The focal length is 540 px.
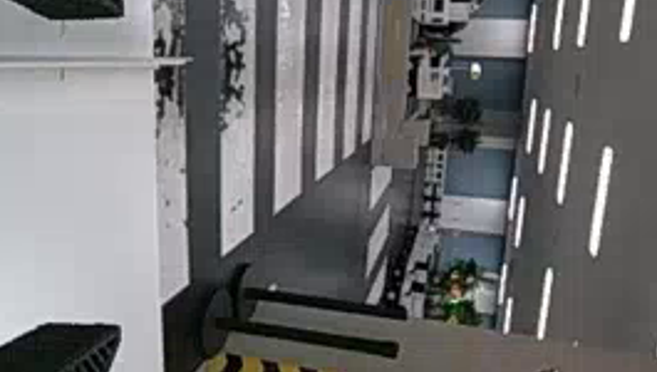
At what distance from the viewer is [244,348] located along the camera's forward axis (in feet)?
8.835

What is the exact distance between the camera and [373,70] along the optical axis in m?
6.156

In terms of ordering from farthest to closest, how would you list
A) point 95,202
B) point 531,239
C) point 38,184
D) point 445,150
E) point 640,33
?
point 445,150 → point 531,239 → point 640,33 → point 95,202 → point 38,184

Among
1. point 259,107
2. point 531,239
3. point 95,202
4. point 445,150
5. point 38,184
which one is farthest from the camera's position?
point 445,150

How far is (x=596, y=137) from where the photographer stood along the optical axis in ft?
21.464

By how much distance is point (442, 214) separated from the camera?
14.291 m

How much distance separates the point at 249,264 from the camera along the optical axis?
2.963 metres

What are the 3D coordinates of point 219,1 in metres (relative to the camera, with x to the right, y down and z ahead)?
(-0.477, -0.810, 2.323)

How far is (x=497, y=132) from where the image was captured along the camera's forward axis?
1359.4cm

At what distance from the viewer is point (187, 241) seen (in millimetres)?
2270

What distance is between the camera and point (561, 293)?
750.2 centimetres

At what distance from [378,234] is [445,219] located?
6.732m

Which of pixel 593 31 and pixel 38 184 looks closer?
pixel 38 184

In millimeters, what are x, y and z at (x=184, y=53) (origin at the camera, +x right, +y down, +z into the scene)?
(-561, -520, 2080)

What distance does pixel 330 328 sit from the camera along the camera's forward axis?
3124 millimetres

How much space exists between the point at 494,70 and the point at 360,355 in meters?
11.991

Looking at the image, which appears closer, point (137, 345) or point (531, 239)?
point (137, 345)

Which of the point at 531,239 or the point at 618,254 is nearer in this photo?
the point at 618,254

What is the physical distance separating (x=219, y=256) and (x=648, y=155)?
13.113 feet

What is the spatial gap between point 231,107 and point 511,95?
39.574 feet

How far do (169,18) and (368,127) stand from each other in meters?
4.464

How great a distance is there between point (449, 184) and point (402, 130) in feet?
22.614

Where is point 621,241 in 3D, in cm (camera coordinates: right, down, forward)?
(285.7, 54.3, 527.1)
